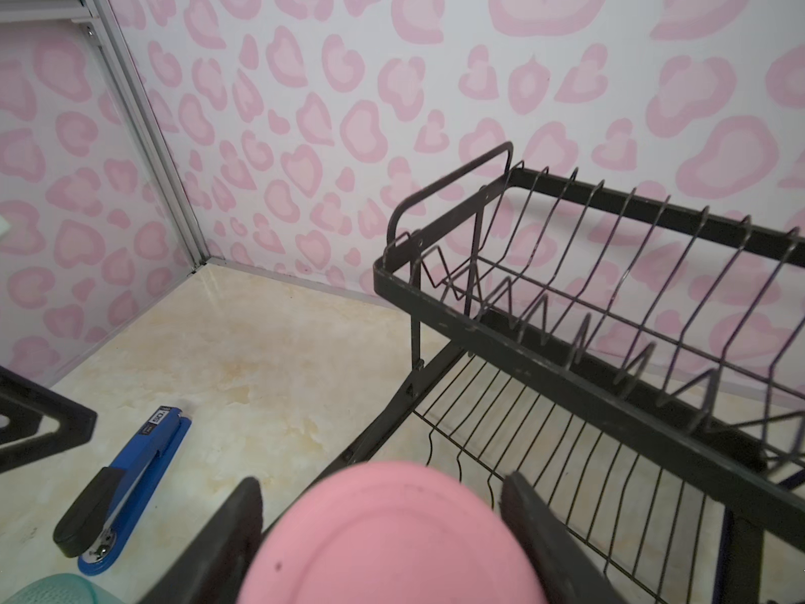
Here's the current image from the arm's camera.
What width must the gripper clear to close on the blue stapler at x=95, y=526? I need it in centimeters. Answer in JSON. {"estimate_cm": 5.7}
